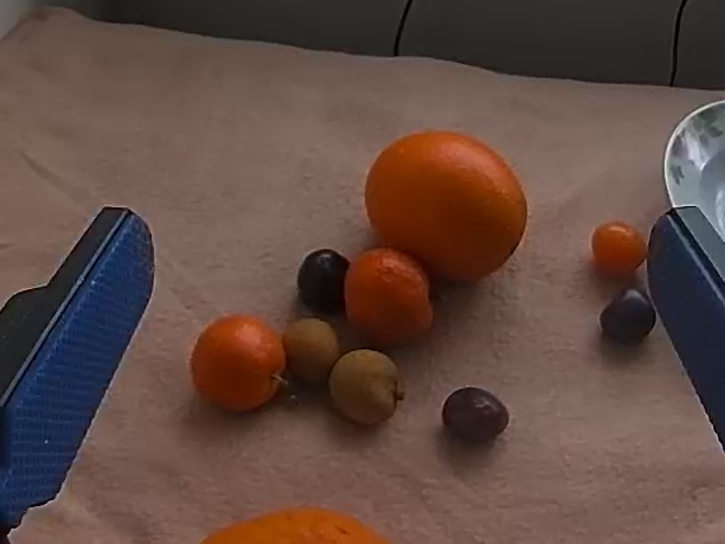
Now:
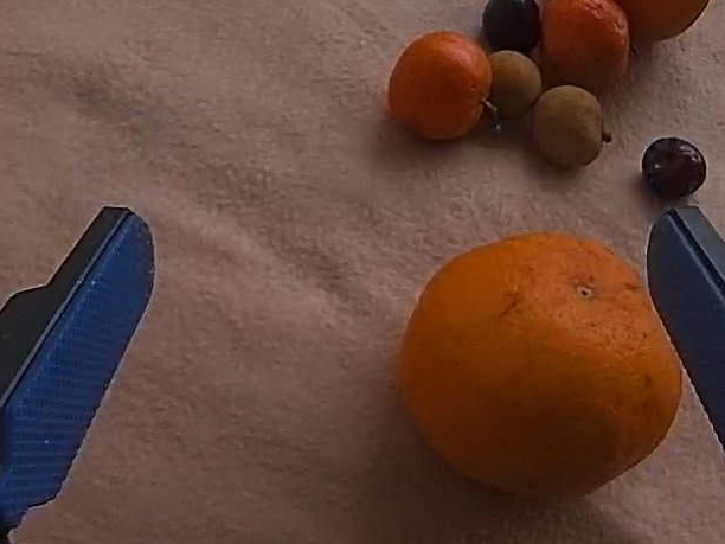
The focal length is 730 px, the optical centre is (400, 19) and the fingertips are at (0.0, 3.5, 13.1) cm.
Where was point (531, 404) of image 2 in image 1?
out of view
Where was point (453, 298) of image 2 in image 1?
out of view
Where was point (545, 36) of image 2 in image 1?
[346, 301]
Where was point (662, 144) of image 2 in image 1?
[460, 394]
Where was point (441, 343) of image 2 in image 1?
out of view
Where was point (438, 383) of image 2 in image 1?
out of view
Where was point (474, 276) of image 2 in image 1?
out of view
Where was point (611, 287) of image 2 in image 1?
out of view
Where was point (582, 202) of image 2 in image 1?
[380, 457]
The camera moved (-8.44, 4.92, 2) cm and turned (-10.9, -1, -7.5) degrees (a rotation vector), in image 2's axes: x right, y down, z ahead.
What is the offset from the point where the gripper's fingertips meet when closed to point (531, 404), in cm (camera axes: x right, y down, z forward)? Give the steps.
Match in image 1: out of view, so can't triangulate
Depth ≈ 13.8 cm
Right of the camera ≈ 2.8 cm
Down from the camera ≈ 8.2 cm
From the fingertips = (right, down, depth) − fingertips = (2.8, 8.2, 13.8) − (0.0, 3.5, 13.1) = (2.8, 4.7, 0.7) cm
Between the fingers? no
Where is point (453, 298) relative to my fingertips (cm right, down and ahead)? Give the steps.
Match in image 1: out of view, so can't triangulate
Depth ≈ 16.1 cm
Right of the camera ≈ 1.2 cm
Down from the camera ≈ 6.5 cm
From the fingertips = (right, down, depth) − fingertips = (1.2, 6.5, 16.1) − (0.0, 3.5, 13.1) = (1.2, 3.0, 3.0) cm
Between the fingers? no
